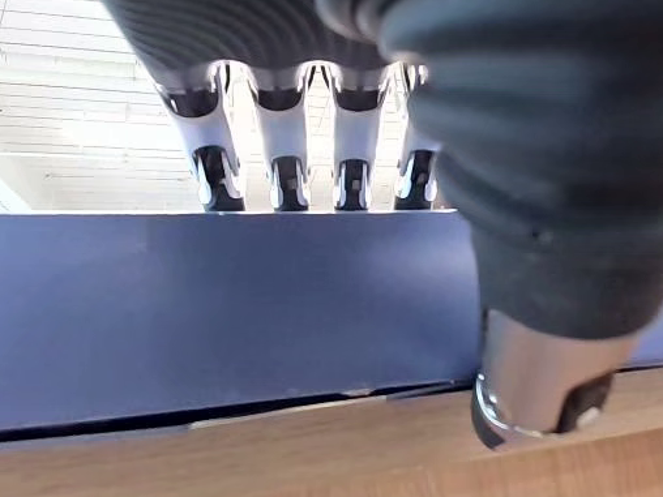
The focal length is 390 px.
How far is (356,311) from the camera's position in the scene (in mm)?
99

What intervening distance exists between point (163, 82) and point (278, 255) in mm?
52

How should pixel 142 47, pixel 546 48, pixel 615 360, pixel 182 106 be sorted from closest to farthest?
pixel 546 48 → pixel 615 360 → pixel 142 47 → pixel 182 106

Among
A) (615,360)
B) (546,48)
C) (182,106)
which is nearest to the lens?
(546,48)

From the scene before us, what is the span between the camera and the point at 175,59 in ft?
0.294

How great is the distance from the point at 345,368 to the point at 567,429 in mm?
47

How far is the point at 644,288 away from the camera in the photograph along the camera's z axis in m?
0.055

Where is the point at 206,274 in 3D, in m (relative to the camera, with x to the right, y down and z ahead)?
(-0.032, 0.007, 0.101)

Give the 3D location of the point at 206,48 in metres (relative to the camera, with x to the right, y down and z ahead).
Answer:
(-0.026, -0.042, 0.086)

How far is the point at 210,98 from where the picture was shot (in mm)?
106

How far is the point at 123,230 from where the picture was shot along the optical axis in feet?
0.354

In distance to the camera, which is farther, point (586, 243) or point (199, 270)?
point (199, 270)

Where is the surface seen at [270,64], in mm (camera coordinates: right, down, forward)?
(-13, -40, 88)

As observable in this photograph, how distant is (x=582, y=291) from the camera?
2.22 inches

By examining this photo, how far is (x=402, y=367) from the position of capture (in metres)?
0.093

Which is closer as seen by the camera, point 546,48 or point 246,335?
point 546,48

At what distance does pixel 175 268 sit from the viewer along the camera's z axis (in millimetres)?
102

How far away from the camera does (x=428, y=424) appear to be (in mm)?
97

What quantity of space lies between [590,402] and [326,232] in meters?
0.069

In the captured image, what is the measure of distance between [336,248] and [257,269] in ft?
0.070

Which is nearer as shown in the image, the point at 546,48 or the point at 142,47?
the point at 546,48

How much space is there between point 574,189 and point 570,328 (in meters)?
0.025

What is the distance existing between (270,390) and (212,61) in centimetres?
7.5
